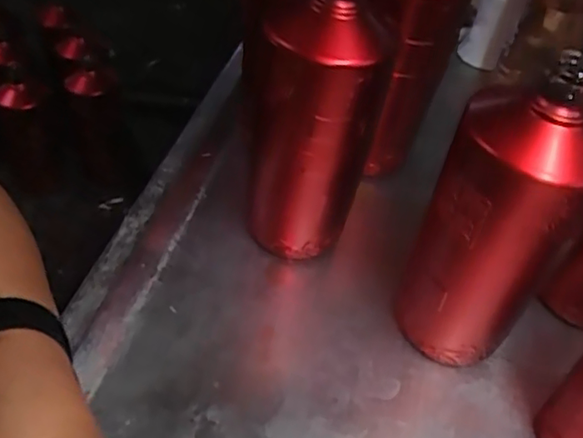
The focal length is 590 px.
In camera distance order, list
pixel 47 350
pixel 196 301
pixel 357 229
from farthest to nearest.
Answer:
pixel 357 229 > pixel 196 301 > pixel 47 350

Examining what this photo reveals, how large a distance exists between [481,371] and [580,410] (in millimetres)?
84

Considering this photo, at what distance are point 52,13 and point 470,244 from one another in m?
0.98

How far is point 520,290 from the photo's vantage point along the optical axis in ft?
1.10

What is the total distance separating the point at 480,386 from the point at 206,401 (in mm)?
183

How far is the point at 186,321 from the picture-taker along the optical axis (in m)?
0.41

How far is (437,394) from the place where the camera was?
395 mm

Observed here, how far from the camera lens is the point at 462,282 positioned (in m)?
0.35

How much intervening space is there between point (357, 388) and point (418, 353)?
53 millimetres

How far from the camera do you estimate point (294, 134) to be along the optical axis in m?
0.36

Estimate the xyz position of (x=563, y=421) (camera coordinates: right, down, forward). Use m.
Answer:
(0.158, 0.118, 0.343)

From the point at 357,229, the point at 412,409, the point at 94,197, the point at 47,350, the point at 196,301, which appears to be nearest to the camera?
the point at 47,350

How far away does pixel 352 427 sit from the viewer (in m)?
0.37

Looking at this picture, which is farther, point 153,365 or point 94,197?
point 94,197

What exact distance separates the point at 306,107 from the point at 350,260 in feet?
0.54

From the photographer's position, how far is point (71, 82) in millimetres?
939

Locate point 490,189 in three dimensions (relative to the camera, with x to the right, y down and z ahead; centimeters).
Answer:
(9.9, -1.5, 29.2)

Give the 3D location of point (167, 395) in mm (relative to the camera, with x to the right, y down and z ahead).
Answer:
(-76, 109, 371)

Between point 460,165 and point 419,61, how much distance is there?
0.17 m

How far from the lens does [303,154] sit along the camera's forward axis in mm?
373

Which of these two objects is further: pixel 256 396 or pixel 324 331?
pixel 324 331

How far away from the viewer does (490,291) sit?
0.34 metres

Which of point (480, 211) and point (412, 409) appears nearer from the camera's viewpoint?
point (480, 211)
